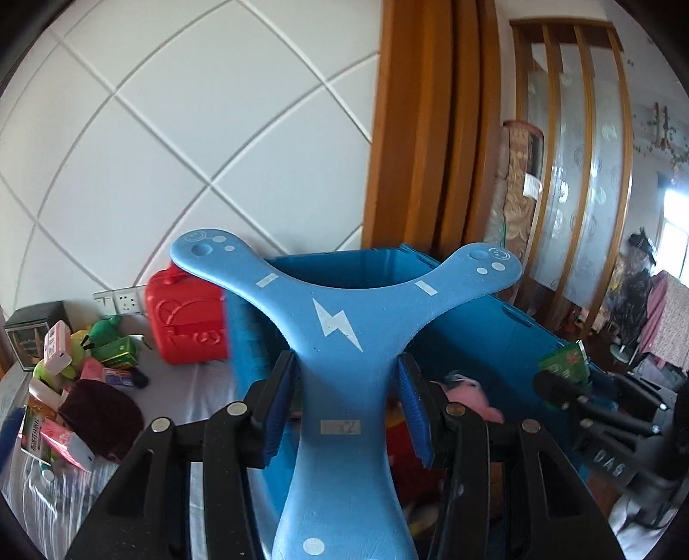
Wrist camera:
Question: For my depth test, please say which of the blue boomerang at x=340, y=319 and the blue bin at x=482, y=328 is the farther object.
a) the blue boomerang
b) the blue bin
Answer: b

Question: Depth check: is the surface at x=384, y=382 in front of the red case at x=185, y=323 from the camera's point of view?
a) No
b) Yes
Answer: b

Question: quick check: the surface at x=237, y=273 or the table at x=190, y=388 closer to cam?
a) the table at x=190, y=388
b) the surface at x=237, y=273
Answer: b

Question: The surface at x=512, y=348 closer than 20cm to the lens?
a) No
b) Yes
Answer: a

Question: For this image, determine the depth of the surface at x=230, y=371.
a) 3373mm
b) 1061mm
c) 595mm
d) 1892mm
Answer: c

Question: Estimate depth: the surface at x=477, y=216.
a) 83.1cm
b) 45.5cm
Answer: a

